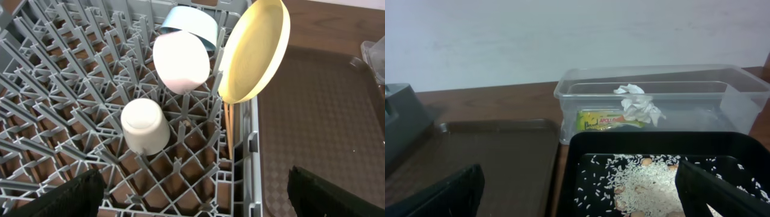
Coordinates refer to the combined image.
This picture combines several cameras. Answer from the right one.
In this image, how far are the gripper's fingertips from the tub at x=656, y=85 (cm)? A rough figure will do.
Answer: 33
